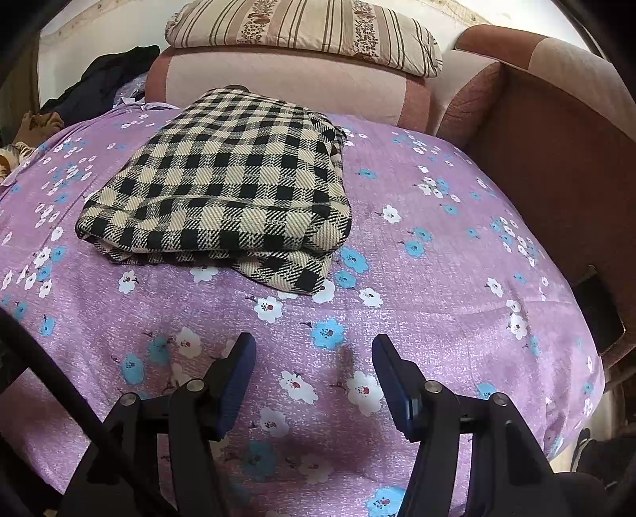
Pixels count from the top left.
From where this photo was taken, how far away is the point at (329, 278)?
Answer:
Close to 18.7 centimetres.
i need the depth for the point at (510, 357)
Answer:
It's roughly 15.6 centimetres from the lens.
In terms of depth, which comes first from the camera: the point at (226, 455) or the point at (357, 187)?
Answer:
The point at (226, 455) is nearer.
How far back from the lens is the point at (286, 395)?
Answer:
It's 12.6 centimetres away.
